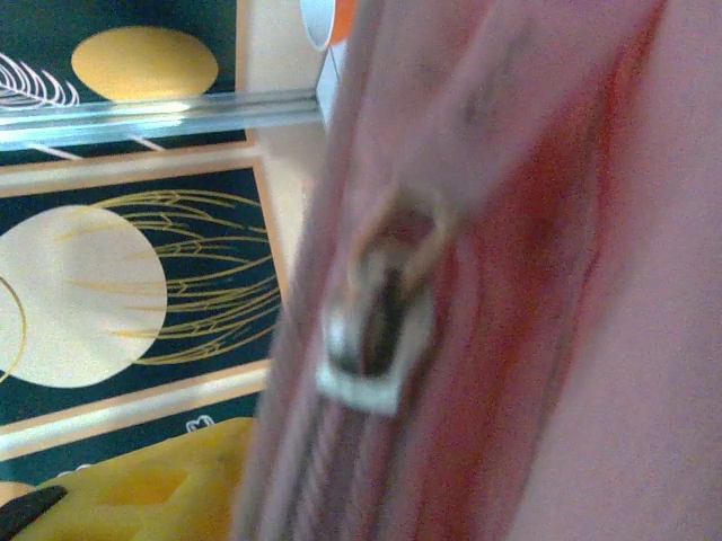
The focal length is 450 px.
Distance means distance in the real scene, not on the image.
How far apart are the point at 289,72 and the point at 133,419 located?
0.552 metres

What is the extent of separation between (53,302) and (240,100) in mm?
405

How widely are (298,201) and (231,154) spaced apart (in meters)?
0.129

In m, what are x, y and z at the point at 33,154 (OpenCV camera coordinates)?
(-0.471, -0.173, 0.634)

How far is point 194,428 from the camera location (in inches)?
24.78

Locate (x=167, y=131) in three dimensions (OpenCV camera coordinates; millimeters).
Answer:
(-299, -223, 686)

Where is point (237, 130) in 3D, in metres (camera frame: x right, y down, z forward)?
(-0.202, -0.238, 0.727)

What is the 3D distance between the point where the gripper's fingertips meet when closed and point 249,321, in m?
0.610

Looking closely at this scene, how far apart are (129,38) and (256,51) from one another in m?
0.159

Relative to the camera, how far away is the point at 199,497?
0.212 ft

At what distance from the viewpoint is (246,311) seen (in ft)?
2.228

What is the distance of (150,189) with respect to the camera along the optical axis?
673mm

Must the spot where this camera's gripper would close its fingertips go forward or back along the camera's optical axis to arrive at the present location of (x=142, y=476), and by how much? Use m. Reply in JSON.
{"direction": "back", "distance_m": 0.019}

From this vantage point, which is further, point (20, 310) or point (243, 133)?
point (243, 133)

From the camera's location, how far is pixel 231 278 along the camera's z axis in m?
0.683

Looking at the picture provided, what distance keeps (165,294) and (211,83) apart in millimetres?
322

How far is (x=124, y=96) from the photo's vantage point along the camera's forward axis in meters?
0.640

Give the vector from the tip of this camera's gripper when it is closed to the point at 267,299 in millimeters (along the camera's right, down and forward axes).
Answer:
(-146, 3, 597)

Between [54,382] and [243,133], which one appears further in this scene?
[243,133]

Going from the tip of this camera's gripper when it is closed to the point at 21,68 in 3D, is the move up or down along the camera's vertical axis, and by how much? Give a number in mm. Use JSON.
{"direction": "up", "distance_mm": 289}

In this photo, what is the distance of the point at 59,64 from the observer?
1.810 ft

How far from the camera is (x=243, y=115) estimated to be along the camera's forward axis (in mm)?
717

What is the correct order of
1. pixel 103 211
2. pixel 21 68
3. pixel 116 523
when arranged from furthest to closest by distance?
pixel 103 211 > pixel 21 68 > pixel 116 523

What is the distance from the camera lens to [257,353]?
2.203 feet

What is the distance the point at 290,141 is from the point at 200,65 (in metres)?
0.181

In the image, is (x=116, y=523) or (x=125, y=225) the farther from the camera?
(x=125, y=225)

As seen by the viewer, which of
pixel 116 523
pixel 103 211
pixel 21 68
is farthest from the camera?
pixel 103 211
